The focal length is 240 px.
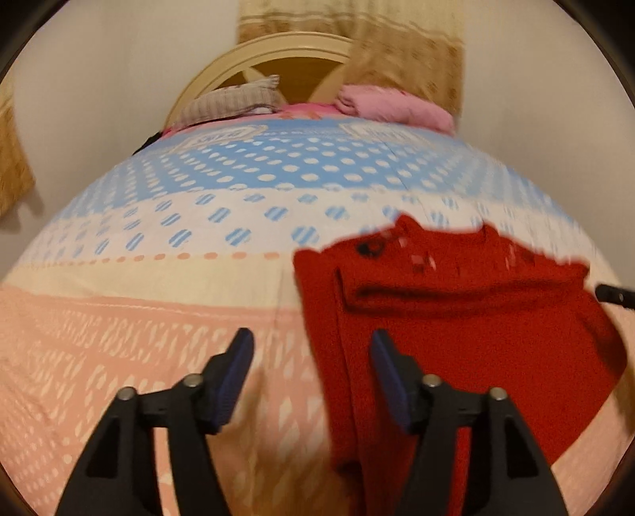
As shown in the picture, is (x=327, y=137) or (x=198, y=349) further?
(x=327, y=137)

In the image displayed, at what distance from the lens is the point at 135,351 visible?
157mm

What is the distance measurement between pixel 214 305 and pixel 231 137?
0.668m

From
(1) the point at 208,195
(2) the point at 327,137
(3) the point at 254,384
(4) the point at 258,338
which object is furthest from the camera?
(2) the point at 327,137

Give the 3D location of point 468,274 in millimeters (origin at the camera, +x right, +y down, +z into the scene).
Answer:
(162, 2, 210)

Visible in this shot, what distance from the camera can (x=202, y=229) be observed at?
0.270 metres

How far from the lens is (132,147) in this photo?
1331 mm

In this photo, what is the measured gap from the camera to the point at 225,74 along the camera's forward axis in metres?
1.074

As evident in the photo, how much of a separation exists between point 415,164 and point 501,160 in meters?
1.780

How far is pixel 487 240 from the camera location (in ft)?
0.841

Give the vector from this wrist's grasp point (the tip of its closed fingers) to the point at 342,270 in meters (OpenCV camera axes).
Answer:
(0.024, -0.035, 0.049)

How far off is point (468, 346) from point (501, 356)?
0.113 ft

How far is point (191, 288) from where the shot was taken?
20.6 cm

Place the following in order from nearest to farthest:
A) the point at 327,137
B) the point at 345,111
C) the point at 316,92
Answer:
the point at 327,137 → the point at 345,111 → the point at 316,92

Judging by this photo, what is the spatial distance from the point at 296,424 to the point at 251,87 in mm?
1478

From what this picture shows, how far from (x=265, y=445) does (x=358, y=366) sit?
0.246 ft

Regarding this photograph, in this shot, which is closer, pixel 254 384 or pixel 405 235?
pixel 254 384

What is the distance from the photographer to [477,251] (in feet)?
0.794

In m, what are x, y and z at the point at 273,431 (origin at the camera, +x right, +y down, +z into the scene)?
(-0.022, 0.097, 0.123)

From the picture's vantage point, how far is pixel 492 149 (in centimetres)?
135.8

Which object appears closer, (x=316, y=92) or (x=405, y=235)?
(x=405, y=235)

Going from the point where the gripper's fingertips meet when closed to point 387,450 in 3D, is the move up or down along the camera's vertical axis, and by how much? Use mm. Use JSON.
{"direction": "down", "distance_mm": 62}

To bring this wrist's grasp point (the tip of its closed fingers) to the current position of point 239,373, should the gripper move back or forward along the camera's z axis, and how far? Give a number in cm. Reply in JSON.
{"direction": "back", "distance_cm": 3.8}

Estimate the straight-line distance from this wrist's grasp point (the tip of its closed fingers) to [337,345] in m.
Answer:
0.028

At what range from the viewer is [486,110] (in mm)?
1149

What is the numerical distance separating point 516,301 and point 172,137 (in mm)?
1222

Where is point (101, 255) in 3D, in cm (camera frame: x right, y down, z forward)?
(-28.7, -2.3, 24.4)
